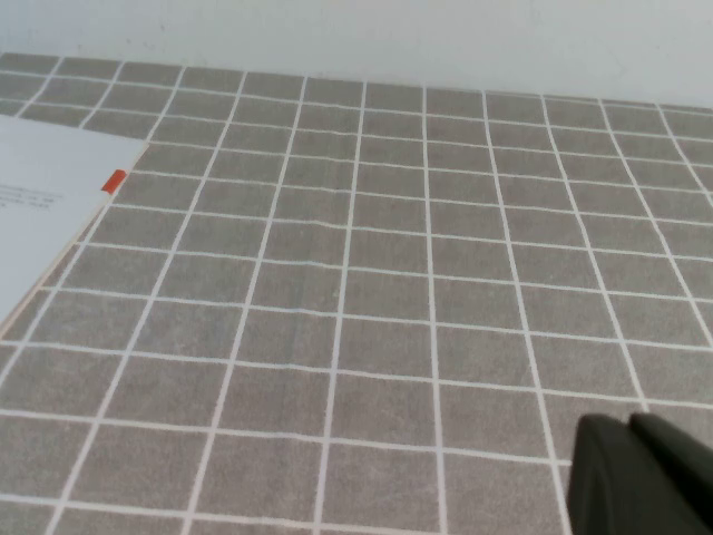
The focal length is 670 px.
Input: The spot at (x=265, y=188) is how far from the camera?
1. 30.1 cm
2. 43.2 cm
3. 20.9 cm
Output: 2
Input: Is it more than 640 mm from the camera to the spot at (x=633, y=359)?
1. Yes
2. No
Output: 2
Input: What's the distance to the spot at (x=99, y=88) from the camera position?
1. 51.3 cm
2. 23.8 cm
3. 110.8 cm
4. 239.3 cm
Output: 1
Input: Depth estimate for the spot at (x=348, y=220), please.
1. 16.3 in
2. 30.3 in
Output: 1
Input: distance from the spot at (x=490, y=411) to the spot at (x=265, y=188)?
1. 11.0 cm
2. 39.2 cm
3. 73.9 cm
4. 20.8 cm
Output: 4
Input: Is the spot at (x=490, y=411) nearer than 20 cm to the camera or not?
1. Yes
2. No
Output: 2
